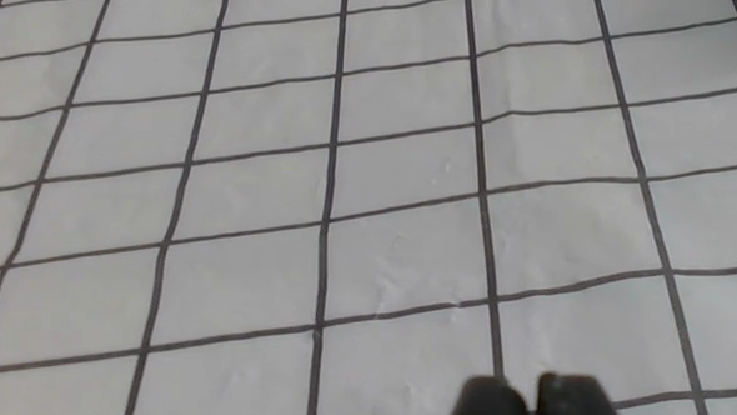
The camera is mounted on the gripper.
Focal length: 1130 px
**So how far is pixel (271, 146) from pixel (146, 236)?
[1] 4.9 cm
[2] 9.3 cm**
1

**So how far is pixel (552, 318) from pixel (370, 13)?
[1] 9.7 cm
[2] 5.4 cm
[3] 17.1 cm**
3

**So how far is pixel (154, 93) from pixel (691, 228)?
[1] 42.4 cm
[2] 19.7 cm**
2

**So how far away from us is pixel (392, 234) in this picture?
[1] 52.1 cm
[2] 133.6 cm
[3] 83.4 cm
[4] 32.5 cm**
4

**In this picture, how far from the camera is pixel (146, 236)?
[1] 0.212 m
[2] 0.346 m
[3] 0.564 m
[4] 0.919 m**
2

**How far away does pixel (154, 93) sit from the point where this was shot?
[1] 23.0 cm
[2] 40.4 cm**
2

